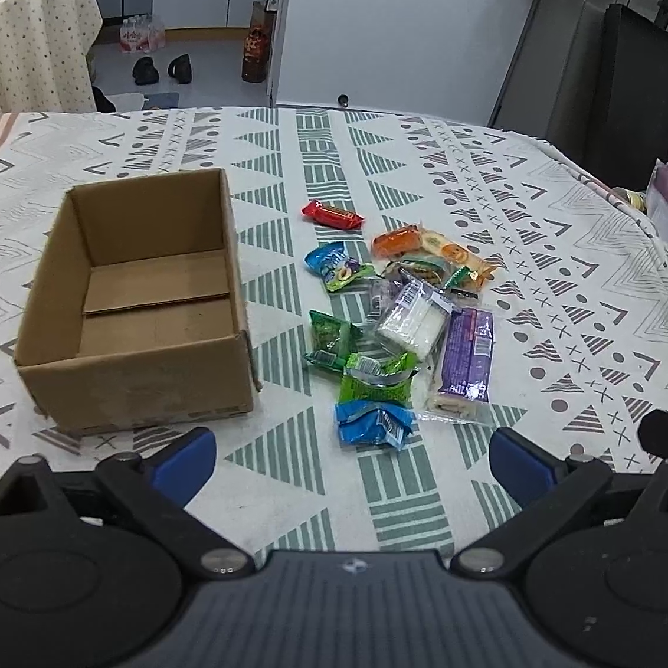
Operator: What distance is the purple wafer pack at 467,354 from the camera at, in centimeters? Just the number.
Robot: 36.5
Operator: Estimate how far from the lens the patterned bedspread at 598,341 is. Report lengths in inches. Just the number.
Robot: 17.0
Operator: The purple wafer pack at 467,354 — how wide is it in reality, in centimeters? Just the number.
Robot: 4.1
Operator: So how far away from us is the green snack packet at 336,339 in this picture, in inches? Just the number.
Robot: 13.8
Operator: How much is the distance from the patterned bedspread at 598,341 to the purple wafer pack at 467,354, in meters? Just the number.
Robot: 0.185
